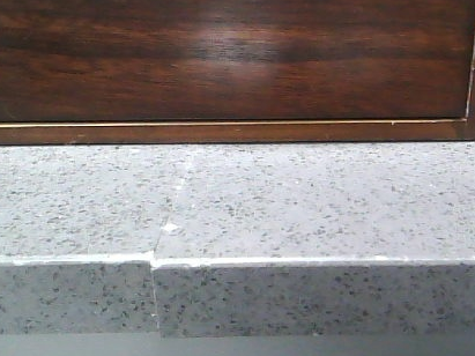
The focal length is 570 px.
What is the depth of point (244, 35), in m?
0.325
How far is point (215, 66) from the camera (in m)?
0.331
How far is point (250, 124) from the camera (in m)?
0.345
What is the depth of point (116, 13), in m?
0.319
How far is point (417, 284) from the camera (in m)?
0.241
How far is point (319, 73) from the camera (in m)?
0.332
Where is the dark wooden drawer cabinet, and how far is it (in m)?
(373, 13), 0.318 m
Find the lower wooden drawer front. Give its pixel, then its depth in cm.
(19, 35), 32.5 cm
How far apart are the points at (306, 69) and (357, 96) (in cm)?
3.4
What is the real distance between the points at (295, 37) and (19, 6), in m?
0.155
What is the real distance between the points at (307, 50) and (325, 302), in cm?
14.9
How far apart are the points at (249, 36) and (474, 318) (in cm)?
19.0
